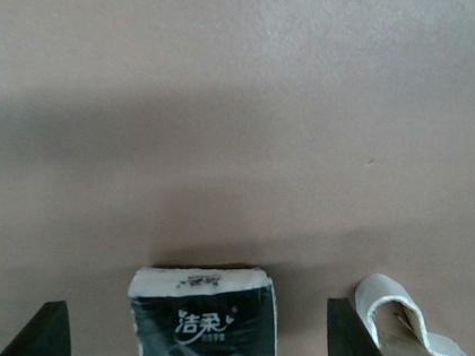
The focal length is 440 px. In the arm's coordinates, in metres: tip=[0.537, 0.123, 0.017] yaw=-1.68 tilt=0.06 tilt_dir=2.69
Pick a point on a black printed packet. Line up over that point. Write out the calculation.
Black printed packet: pixel (203, 350)
Where the gripper would land: (198, 307)
Error right in the image ≈ 0.002 m
Error up in the image ≈ -0.011 m
Image right, in the arm's axes = (cos(yaw), sin(yaw)) = (cos(-1.68), sin(-1.68)) = (-0.109, -0.994)
Image up, in the arm's axes = (-sin(yaw), cos(yaw)) = (0.994, -0.109)
Move = error right × image right + error up × image up = 0.002 × (-0.109, -0.994) + (-0.011) × (0.994, -0.109) = (-0.011, -0.001) m
Target = tip + move = (0.537, 0.123) + (-0.011, -0.001) = (0.526, 0.122) m
Length of the move = √((-0.011)² + (-0.001)²) = 0.011 m
Lined up before moving (within 0.02 m)? 0.011 < 0.02, so yes
